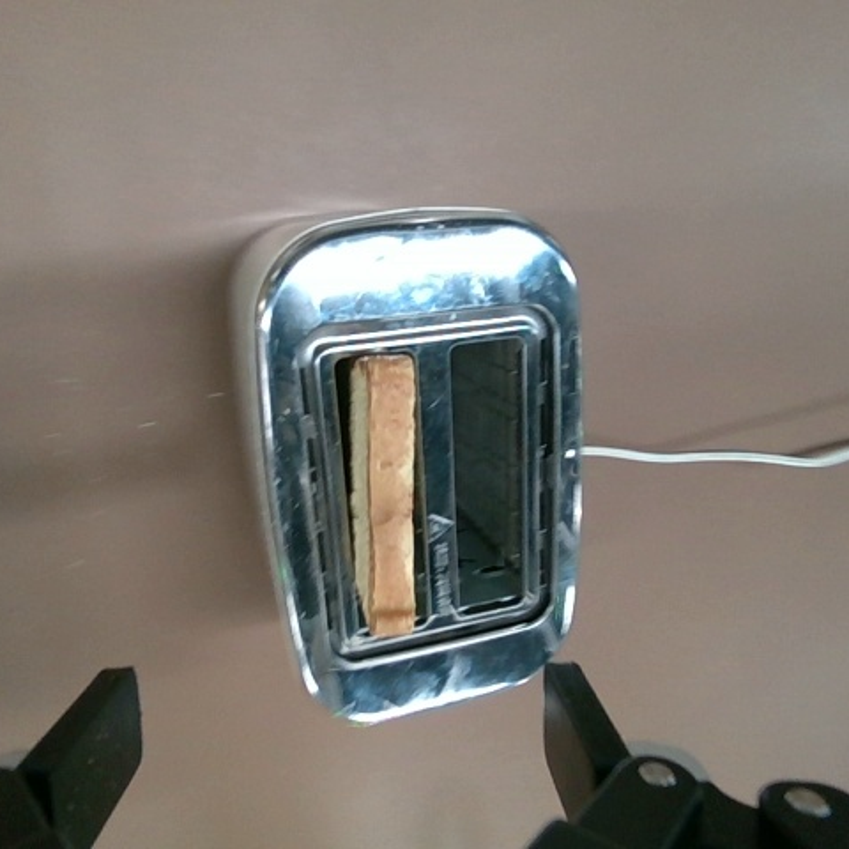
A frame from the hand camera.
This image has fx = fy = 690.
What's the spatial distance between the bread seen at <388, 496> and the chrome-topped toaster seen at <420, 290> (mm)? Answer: Roughly 87 mm.
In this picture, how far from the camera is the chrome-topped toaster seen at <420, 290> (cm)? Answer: 29.0 cm from the camera.
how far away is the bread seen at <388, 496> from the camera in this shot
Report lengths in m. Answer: 0.284 m or so.
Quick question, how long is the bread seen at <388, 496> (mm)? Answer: It's about 126 mm long.
